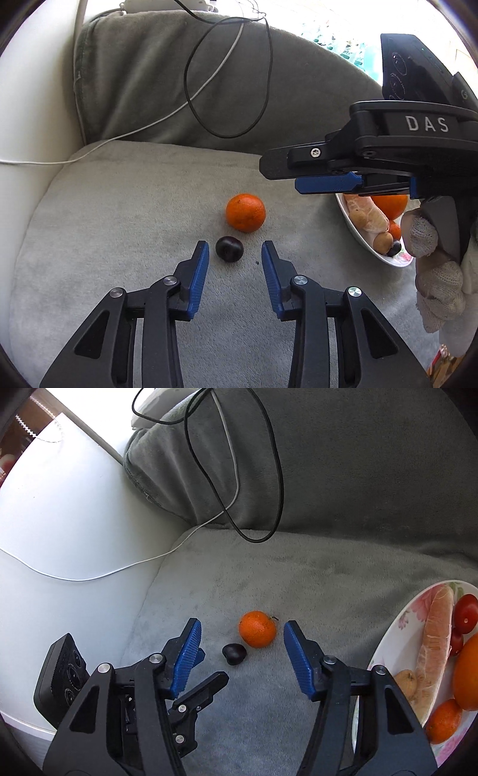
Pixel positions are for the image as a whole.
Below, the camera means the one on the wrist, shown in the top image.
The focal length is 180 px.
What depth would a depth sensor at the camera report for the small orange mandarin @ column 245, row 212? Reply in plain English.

158 millimeters from the camera.

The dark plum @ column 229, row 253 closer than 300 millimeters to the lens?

yes

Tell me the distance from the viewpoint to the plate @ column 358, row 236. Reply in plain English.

The depth is 160 millimeters.

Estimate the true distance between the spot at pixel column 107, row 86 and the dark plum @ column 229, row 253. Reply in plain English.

Looks like 257 millimeters.

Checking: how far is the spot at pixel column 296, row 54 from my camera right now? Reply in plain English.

The depth is 177 millimeters.

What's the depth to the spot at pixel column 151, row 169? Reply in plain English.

Maybe 200 millimeters.

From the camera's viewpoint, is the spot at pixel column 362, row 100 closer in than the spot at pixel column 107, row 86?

no

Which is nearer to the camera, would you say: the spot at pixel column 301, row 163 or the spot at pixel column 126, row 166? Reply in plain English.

the spot at pixel column 301, row 163

